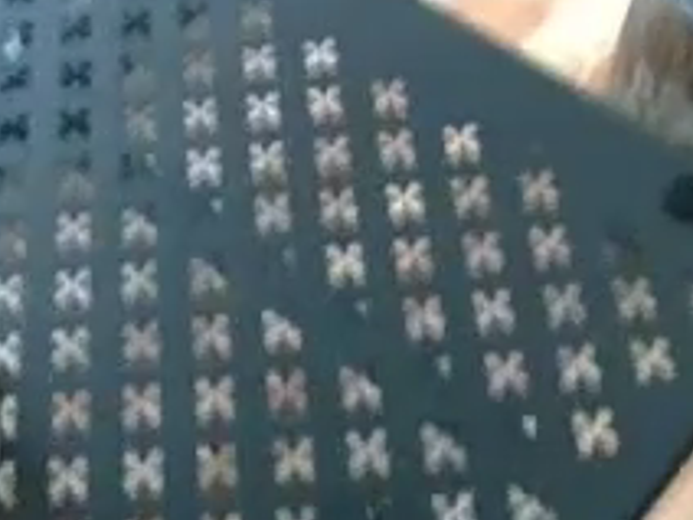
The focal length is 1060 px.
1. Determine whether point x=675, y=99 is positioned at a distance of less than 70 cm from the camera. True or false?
true
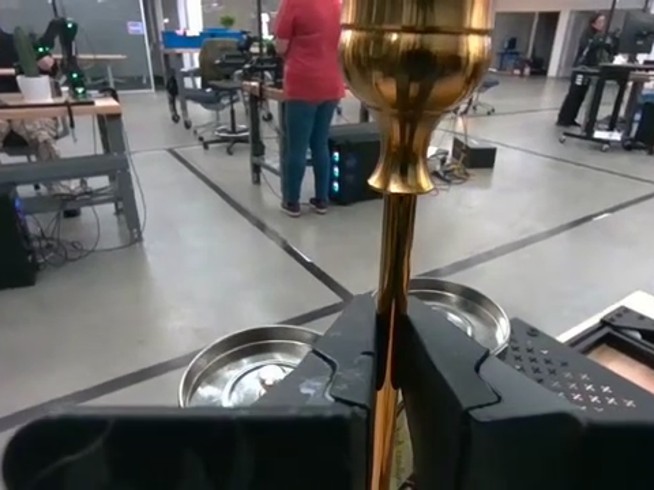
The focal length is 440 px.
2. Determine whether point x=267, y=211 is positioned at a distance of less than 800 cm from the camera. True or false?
true
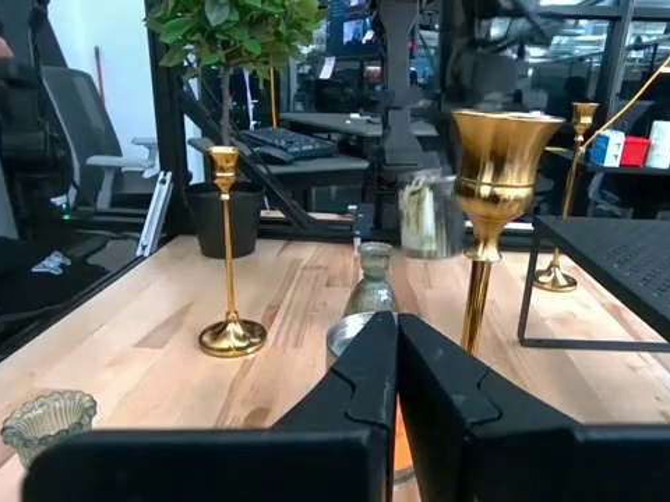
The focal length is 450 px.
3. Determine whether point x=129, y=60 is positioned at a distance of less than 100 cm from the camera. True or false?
false
